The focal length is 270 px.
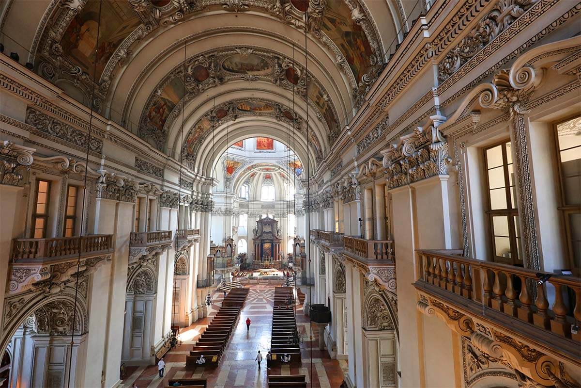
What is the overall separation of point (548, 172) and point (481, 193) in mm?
1015

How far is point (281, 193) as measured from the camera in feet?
137

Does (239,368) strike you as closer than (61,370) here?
No

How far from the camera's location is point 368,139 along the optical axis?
27.1 ft

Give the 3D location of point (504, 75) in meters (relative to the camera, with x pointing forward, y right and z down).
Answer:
(3.01, 2.38, -1.31)

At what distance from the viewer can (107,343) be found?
31.8ft

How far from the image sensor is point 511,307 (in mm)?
2598

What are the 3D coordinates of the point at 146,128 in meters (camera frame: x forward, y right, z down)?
(12.80, -6.80, -3.11)

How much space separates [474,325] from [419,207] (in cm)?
222

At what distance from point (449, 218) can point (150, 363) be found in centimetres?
1480

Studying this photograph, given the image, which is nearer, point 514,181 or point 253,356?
point 514,181

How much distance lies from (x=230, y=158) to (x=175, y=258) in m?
21.4

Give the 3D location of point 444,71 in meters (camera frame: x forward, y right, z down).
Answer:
(4.49, 2.55, -2.04)

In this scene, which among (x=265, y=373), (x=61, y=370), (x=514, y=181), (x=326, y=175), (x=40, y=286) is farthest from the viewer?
(x=326, y=175)

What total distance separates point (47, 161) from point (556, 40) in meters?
9.89

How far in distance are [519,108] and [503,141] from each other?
0.67 m

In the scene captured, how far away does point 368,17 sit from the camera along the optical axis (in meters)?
7.02

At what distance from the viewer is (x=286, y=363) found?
12781mm

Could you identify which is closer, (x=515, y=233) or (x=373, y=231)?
(x=515, y=233)

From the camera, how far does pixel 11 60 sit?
224 inches

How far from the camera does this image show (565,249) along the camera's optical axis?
9.36 feet

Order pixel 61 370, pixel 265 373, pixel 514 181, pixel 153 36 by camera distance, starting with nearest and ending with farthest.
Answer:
pixel 514 181 → pixel 61 370 → pixel 153 36 → pixel 265 373

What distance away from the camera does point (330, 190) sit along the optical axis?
13977mm
